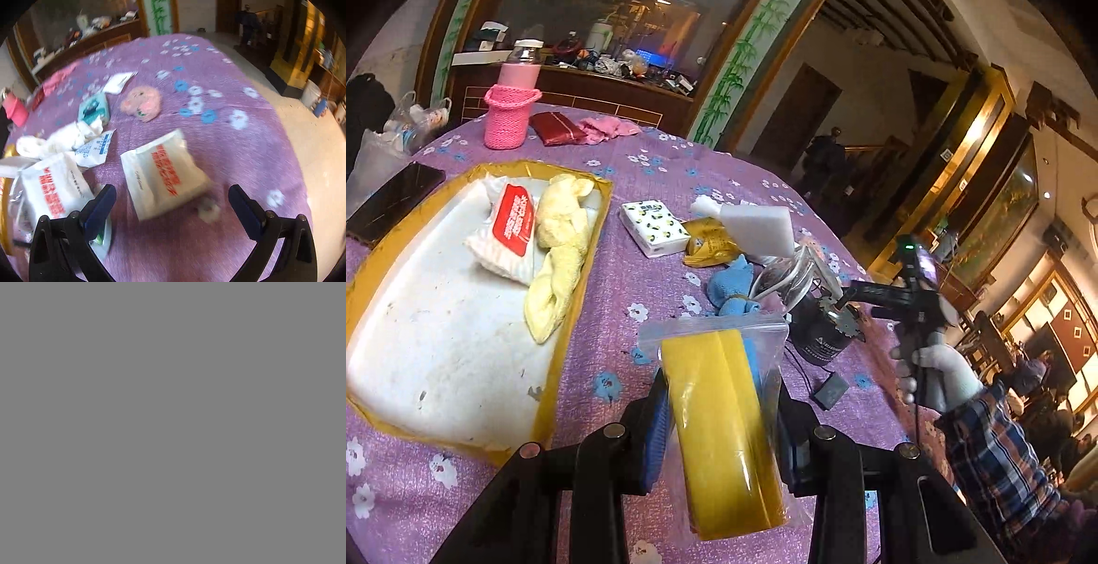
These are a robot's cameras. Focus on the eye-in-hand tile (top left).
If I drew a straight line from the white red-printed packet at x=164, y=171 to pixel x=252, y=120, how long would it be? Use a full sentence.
The white red-printed packet at x=164, y=171 and pixel x=252, y=120 are 12.4 cm apart.

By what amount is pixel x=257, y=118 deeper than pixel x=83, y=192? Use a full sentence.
The depth of pixel x=257, y=118 minus the depth of pixel x=83, y=192 comes out to 4.0 cm.

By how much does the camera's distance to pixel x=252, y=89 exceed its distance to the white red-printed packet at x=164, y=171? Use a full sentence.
The difference in camera distance, pixel x=252, y=89 minus the white red-printed packet at x=164, y=171, is 4.8 cm.

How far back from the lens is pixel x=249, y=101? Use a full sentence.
From the viewpoint of this photo, pixel x=249, y=101 is 16.5 cm away.

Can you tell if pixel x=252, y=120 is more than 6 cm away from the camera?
Yes.

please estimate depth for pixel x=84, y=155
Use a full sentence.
The range from the camera to pixel x=84, y=155 is 11.8 cm.

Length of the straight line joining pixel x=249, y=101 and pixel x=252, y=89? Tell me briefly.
Straight-line distance, pixel x=249, y=101 to pixel x=252, y=89: 3.9 cm.

